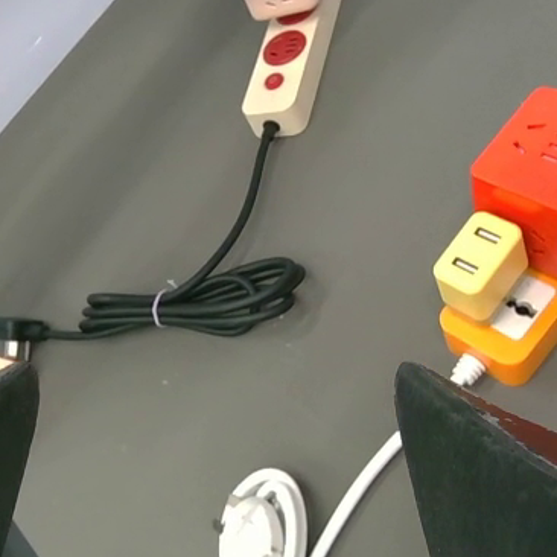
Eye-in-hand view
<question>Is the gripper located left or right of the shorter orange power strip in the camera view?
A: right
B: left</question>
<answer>B</answer>
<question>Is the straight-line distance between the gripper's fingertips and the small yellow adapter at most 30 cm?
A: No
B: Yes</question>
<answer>B</answer>
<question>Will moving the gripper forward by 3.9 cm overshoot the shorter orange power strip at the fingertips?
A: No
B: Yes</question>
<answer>A</answer>
